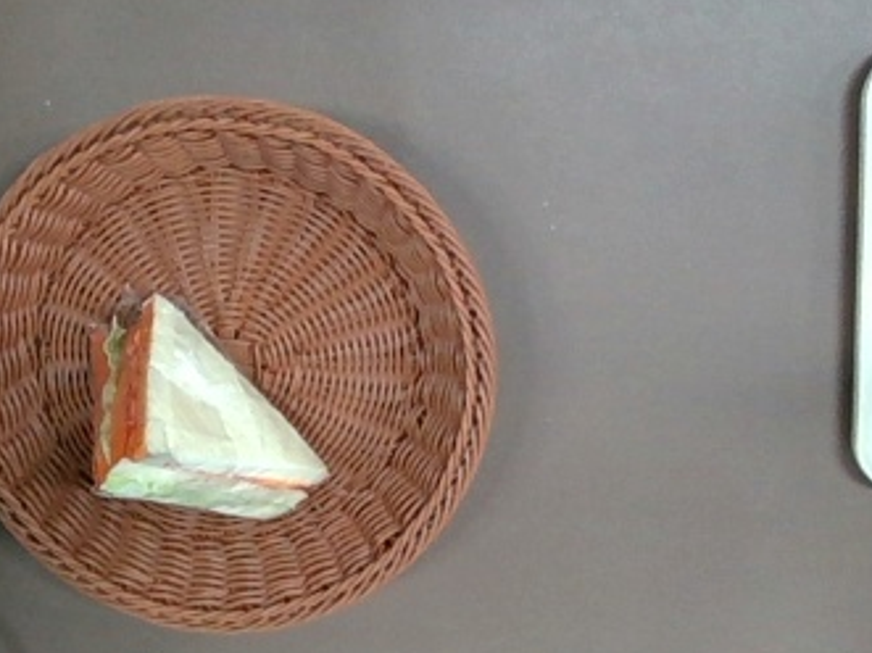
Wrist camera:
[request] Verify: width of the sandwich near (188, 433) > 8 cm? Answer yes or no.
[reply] yes
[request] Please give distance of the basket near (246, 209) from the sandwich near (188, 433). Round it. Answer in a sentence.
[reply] Measured point to point, the basket near (246, 209) and the sandwich near (188, 433) are 14 cm apart.
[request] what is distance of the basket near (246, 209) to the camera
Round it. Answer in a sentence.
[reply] The distance from the camera to the basket near (246, 209) is 56 cm.
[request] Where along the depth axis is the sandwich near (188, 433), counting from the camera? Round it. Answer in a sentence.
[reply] The sandwich near (188, 433) is at a depth of 50 cm.
